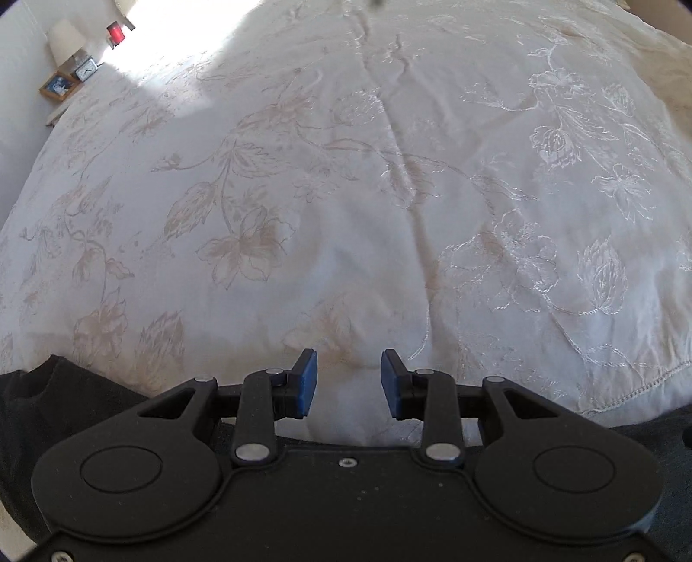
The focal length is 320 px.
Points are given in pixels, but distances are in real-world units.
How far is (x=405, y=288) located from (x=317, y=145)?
154 mm

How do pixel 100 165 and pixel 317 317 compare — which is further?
pixel 100 165

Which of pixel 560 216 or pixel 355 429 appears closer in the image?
pixel 355 429

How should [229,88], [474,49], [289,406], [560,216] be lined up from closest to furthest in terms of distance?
1. [289,406]
2. [560,216]
3. [474,49]
4. [229,88]

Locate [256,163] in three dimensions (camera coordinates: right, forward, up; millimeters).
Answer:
(-83, 267, 112)

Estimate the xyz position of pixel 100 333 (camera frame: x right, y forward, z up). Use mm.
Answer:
(-228, 229, -42)

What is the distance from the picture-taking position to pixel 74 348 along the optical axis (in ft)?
0.750

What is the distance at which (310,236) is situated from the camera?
0.737ft

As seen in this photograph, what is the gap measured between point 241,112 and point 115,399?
1.032ft

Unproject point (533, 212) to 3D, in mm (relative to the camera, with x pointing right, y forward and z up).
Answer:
(135, 204, 55)

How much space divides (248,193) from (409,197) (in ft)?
0.433

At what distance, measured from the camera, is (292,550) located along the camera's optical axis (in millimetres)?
37

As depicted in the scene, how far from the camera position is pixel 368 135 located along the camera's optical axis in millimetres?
257

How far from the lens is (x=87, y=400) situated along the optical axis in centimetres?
19.1

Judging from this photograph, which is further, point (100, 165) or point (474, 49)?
point (100, 165)

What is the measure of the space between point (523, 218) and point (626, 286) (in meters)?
0.097

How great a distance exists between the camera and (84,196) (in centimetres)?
32.3

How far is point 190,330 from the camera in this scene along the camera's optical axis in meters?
0.214

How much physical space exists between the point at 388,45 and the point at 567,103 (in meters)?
0.230

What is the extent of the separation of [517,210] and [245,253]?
20.3 cm

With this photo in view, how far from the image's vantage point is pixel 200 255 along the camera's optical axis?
0.238 m

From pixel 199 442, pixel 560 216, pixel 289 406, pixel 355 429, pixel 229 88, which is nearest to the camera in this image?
pixel 199 442

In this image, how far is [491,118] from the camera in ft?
0.806
